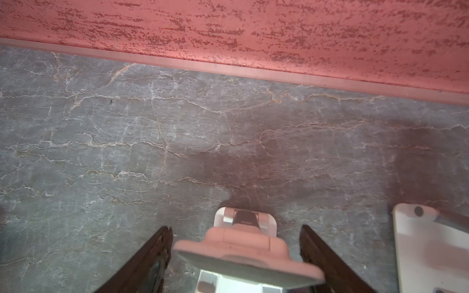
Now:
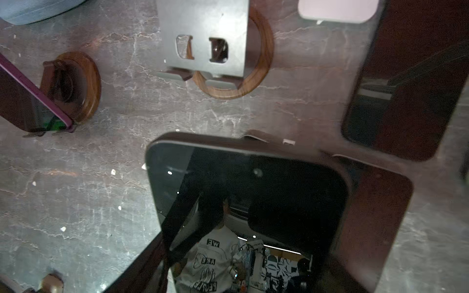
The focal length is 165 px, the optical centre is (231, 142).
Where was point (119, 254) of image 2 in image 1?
out of view
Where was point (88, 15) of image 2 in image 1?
out of view
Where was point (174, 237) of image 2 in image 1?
moved
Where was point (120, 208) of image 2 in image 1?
out of view
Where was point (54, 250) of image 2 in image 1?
out of view
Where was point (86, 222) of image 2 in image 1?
out of view
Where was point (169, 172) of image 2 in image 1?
moved
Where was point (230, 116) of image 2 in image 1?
out of view
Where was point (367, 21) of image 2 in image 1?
out of view
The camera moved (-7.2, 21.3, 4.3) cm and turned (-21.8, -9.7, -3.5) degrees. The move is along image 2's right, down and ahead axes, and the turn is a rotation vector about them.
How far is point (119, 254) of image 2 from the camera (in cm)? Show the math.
In image 1: out of view, so can't triangulate
Estimated depth ≈ 21.2 cm
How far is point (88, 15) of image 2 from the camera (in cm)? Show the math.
In image 1: out of view, so can't triangulate
Estimated depth ≈ 22.0 cm
